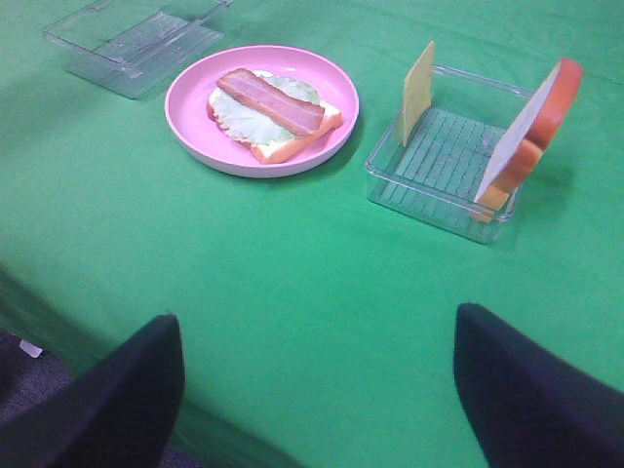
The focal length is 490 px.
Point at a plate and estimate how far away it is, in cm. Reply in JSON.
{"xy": [198, 134], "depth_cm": 51.5}
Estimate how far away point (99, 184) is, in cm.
47.5
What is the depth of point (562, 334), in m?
0.384
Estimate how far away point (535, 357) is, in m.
0.091
